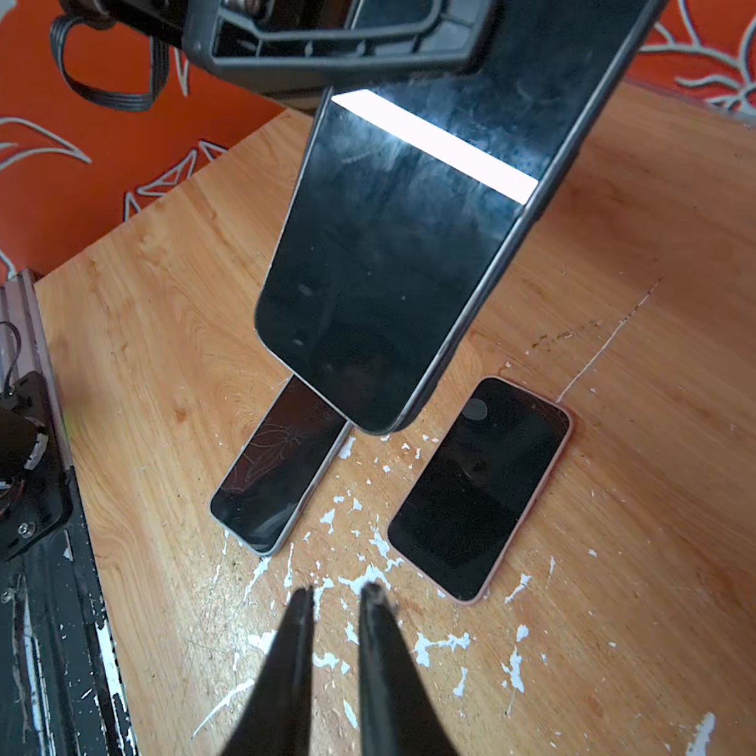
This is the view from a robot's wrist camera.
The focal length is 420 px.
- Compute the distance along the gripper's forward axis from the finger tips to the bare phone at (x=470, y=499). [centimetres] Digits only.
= 16.5
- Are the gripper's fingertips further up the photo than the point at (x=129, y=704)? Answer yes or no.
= Yes.
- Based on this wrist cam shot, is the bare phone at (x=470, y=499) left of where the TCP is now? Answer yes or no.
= No.
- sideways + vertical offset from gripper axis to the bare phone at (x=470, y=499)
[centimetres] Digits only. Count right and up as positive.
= [9.7, -12.6]
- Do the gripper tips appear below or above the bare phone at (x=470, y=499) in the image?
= Below.
